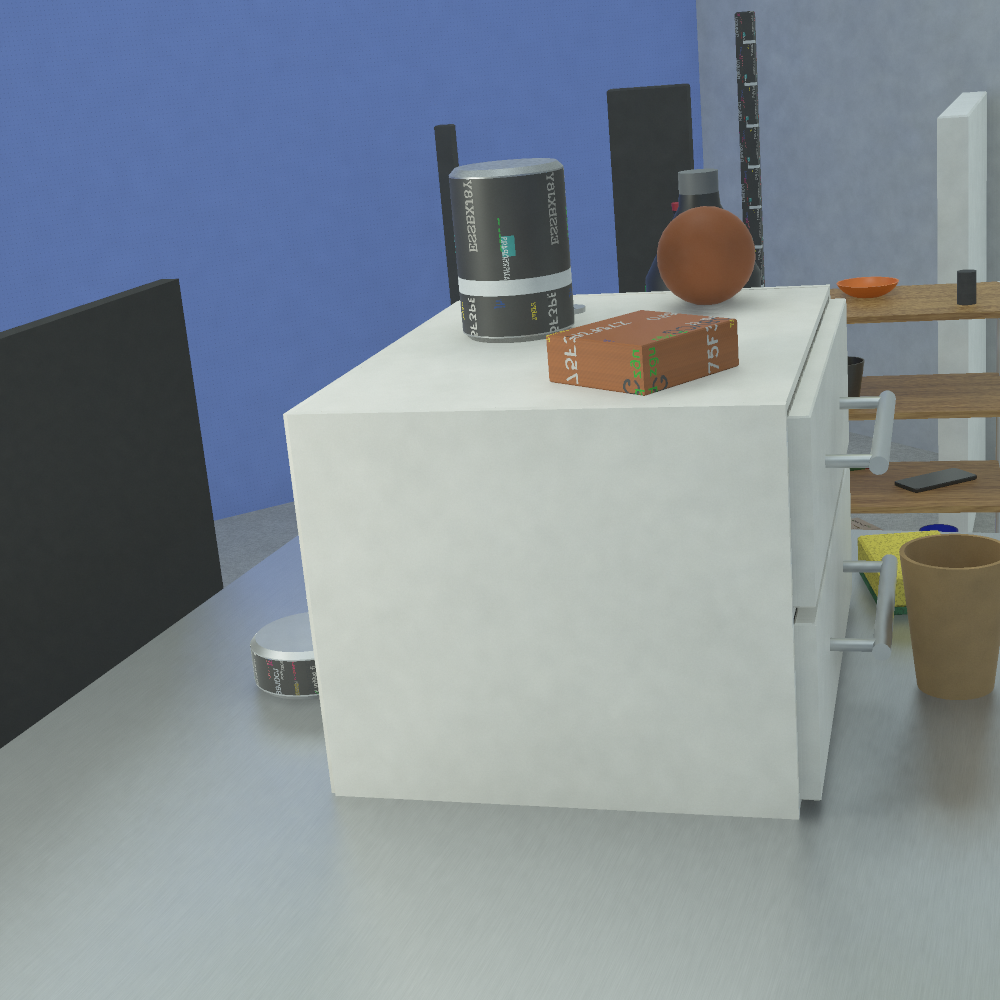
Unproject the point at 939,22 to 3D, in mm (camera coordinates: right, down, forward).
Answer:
(1174, -1276, 4177)

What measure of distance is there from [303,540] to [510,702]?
5.83 inches

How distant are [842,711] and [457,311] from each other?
39.6 cm

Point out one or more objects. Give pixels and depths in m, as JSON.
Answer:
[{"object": "cup", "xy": [953, 612], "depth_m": 0.958}, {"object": "can", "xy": [512, 249], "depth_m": 0.983}]

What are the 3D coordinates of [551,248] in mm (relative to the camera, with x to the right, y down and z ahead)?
(33, -160, 992)

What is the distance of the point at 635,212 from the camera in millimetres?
3464

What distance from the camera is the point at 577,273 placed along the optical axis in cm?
497.7

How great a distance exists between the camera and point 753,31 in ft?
13.154

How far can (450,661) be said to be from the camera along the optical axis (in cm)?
88.2

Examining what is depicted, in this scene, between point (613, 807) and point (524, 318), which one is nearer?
point (613, 807)

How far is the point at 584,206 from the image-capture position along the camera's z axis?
4.939 metres

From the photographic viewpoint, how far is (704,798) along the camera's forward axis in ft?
2.841

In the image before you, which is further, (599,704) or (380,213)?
(380,213)

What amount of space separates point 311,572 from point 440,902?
0.201 meters

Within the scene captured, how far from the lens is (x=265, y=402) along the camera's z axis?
177.40 inches

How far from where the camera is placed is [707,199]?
1172 millimetres

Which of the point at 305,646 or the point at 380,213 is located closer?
the point at 305,646

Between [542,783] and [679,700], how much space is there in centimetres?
9.8
